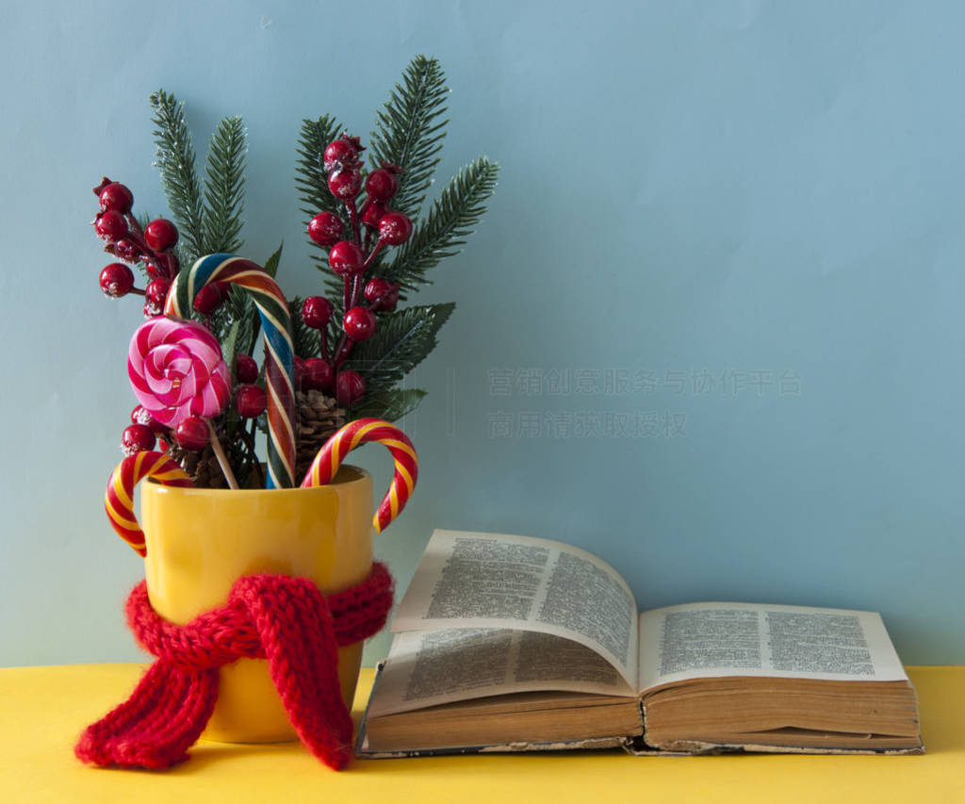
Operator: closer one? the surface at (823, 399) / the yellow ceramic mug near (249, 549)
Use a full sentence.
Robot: When the surface at (823, 399) and the yellow ceramic mug near (249, 549) are compared by distance to the camera, the closer is the yellow ceramic mug near (249, 549).
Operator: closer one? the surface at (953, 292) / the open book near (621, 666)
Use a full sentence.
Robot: When the surface at (953, 292) and the open book near (621, 666) are compared by distance to the camera, the closer is the open book near (621, 666).
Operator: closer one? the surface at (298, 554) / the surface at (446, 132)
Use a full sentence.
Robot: When the surface at (298, 554) and the surface at (446, 132) are compared by distance to the camera, the closer is the surface at (298, 554).
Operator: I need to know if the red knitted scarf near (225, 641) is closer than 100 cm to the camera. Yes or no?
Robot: Yes
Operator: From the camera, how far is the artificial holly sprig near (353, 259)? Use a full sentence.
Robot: Measured from the camera, the artificial holly sprig near (353, 259) is 58.3 cm away.
